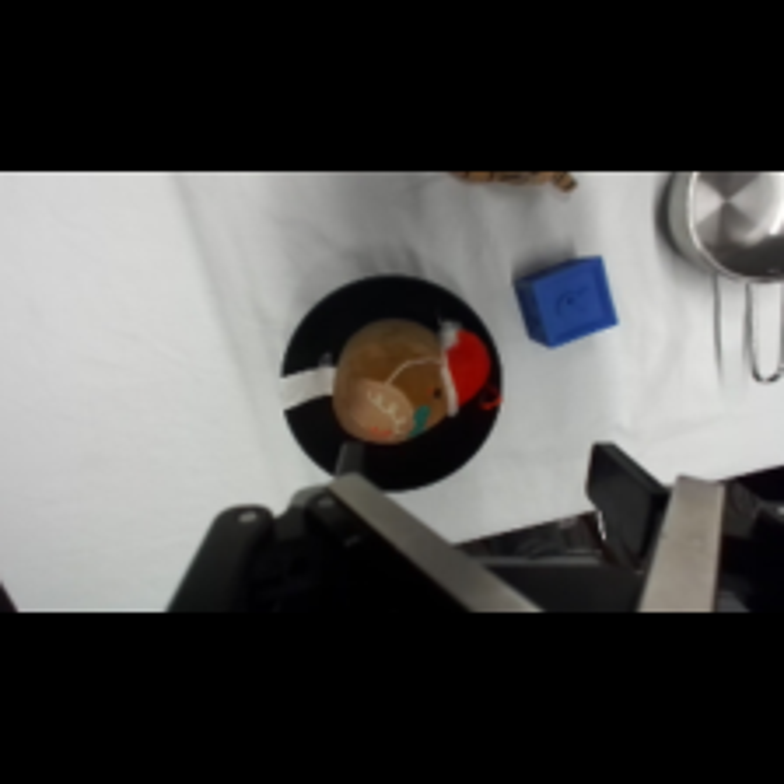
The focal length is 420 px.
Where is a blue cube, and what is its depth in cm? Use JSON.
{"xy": [568, 302], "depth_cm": 32.7}
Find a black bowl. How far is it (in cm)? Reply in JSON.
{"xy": [334, 323], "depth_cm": 34.4}
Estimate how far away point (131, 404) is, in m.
0.395
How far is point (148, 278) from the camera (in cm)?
36.5
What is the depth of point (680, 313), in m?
0.376
